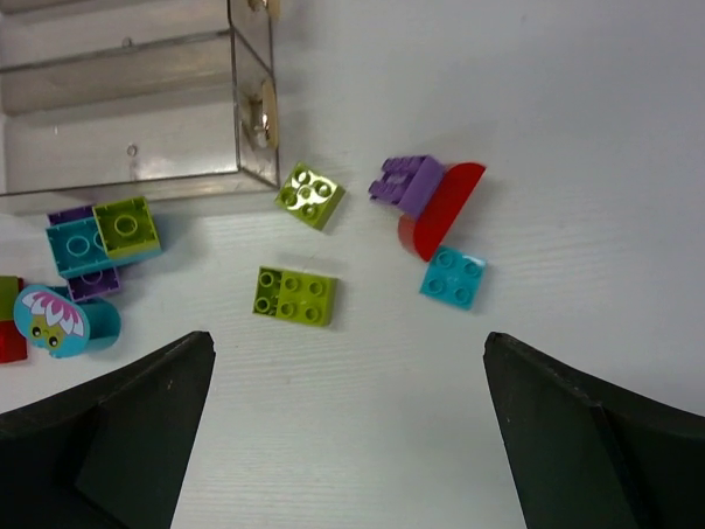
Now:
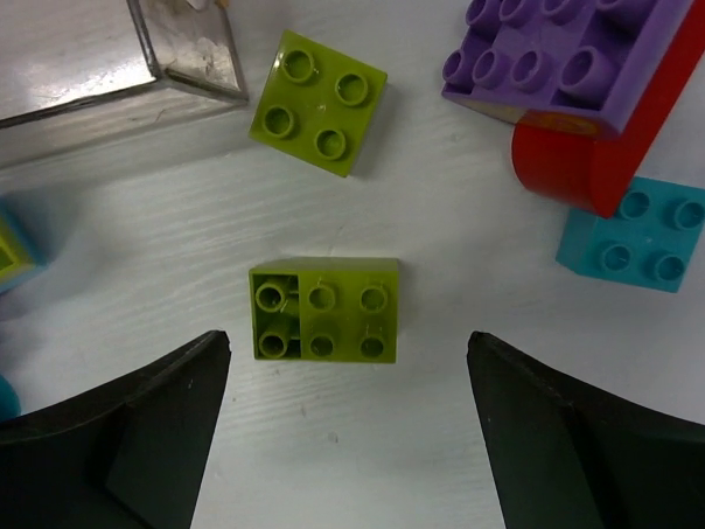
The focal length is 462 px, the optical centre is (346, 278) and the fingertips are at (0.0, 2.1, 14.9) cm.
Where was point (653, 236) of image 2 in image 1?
[454, 277]
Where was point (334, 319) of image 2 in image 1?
[295, 296]
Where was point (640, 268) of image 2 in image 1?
[448, 293]
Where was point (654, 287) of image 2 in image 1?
[454, 305]
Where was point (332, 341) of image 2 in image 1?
[291, 307]
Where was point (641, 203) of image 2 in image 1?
[448, 260]
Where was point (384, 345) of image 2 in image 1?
[317, 313]
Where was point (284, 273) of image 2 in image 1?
[276, 269]
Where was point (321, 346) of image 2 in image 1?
[286, 309]
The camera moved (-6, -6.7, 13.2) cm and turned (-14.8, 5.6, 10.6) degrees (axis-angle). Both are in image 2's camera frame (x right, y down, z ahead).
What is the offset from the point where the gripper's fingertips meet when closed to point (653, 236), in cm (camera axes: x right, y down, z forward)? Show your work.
In image 1: (454, 277)
Lens distortion: small
Corrected for the turn = (454, 277) rotated by (14.8, -5.6, -10.6) degrees = (397, 140)
Parallax in x = 397 - 653 = -256 px
Pixels from centre = 397 - 346 = 51 px
Depth = (focal length · move right - pixels from centre · move ahead) / parallax = (462 · (-6) - 51 · 13.2) / (-256) = (-2772 - 673.2) / (-256) = -3445.2 / (-256) = 13.5 cm
Right of the camera = (x - centre x) · depth / focal length = (653 - 346) · 13.5 / 462 = 9.0 cm
Down from the camera = (y - centre y) · depth / focal length = (236 - 278) · 13.5 / 462 = -1.2 cm
From the fingertips = (right, down, depth) - fingertips = (9.0, -1.2, 13.5) - (0.0, 2.1, 14.9) = (9.0, -3.3, -1.4) cm
Would the fingertips close on that exact spot? no
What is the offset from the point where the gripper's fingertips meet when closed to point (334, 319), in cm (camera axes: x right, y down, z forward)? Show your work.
In image 1: (295, 296)
Lens distortion: small
Corrected for the turn = (295, 296) rotated by (14.8, -5.6, -10.6) degrees = (240, 189)
Parallax in y = 189 - 319 = -130 px
Pixels from centre = 189 - 278 = -89 px
Depth = (focal length · move down - pixels from centre · move ahead) / parallax = (462 · (-6.7) - (-89) · 13.2) / (-130) = (-3095.4 - (-1174.8)) / (-130) = -1920.6 / (-130) = 14.8 cm
Right of the camera = (x - centre x) · depth / focal length = (334 - 346) · 14.8 / 462 = -0.4 cm
Down from the camera = (y - centre y) · depth / focal length = (319 - 278) · 14.8 / 462 = 1.3 cm
From the fingertips = (right, down, depth) - fingertips = (-0.4, 1.3, 14.8) - (0.0, 2.1, 14.9) = (-0.4, -0.8, -0.1) cm
Would the fingertips close on that exact spot? maybe
